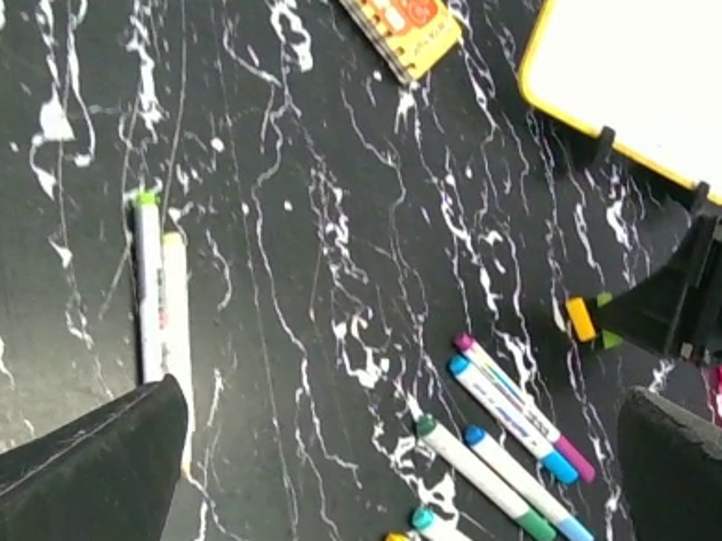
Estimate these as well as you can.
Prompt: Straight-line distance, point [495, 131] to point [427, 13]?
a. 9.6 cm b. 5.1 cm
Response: a.

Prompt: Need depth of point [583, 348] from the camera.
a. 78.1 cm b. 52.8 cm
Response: b.

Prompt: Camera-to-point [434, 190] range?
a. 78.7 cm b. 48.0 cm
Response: b.

